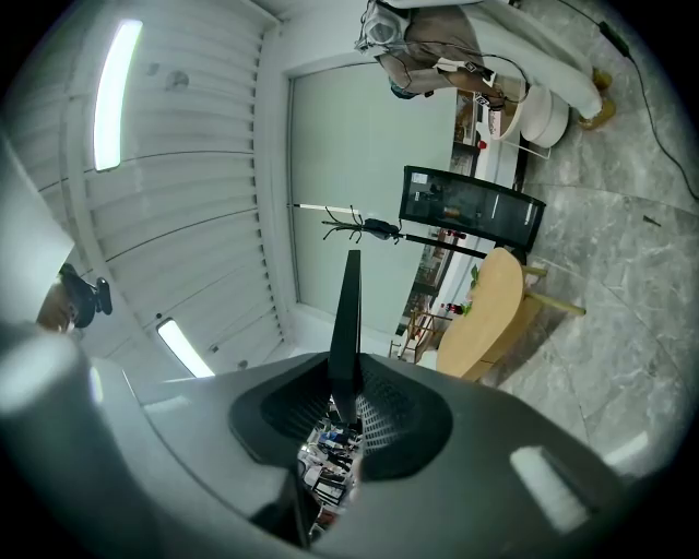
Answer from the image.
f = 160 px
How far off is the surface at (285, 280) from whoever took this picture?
Its depth is about 8.7 ft.

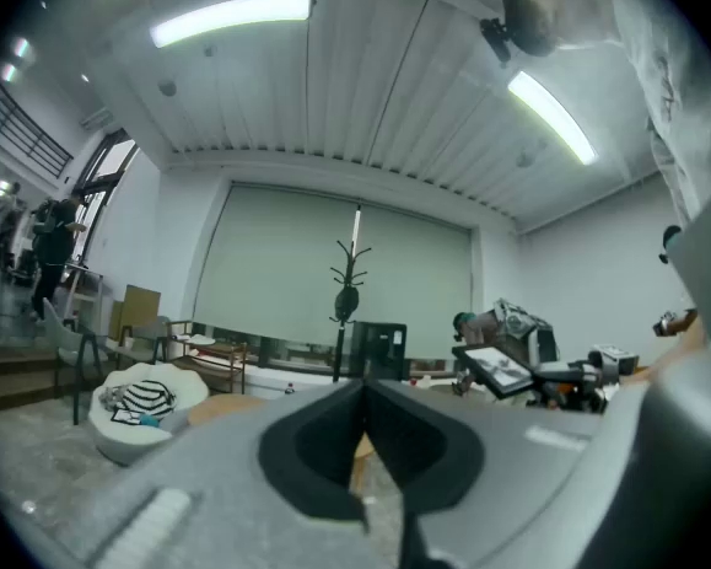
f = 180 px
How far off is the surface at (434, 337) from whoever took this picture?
Its depth is about 7.1 ft.

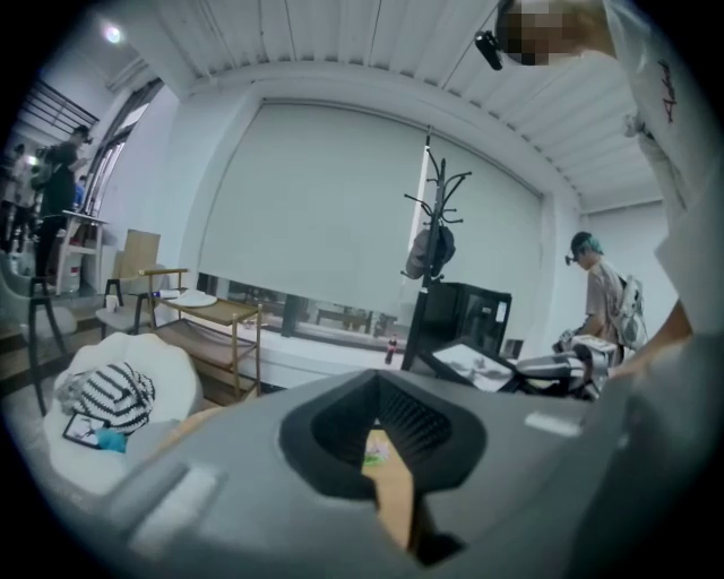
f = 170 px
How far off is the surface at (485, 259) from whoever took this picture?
Its depth is about 4.6 ft.

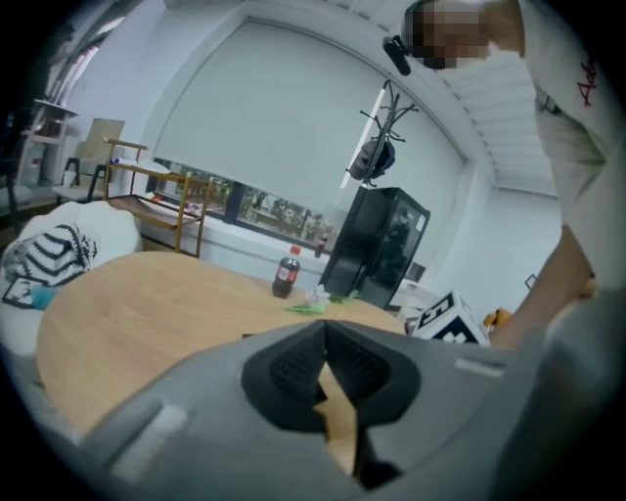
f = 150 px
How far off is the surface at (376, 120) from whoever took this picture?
Its depth is about 2.2 ft.

